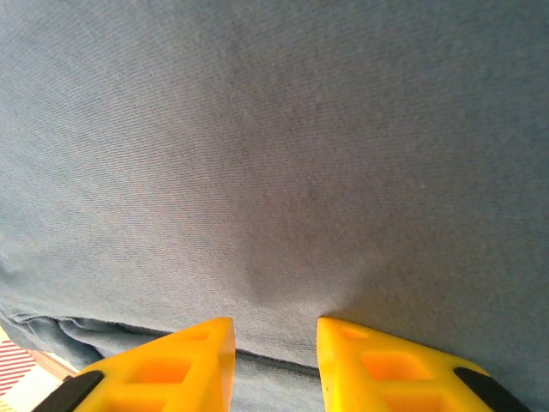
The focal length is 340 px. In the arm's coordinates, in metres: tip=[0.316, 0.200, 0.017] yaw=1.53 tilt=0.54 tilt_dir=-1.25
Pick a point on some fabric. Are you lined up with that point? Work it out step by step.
Fabric: pixel (274, 154)
Going straight down, the gripper lands at: (285, 318)
Offset right in the image ≈ -0.002 m
Offset up in the image ≈ 0.052 m
Image right, in the arm's axes = (cos(yaw), sin(yaw)) = (cos(1.53), sin(1.53)) = (0.041, 0.999)
Image up, in the arm's axes = (-sin(yaw), cos(yaw)) = (-0.999, 0.041)
Move = offset right · image right + offset up · image up = -0.002 · (0.041, 0.999) + 0.052 · (-0.999, 0.041) = (-0.052, 0.000) m
Goal = tip + move = (0.316, 0.200) + (-0.052, 0.000) = (0.264, 0.200) m
Distance to move = √((-0.052)² + 0.000²) = 0.052 m
Lined up (within 0.02 m)? 0.052 ≥ 0.02, so no
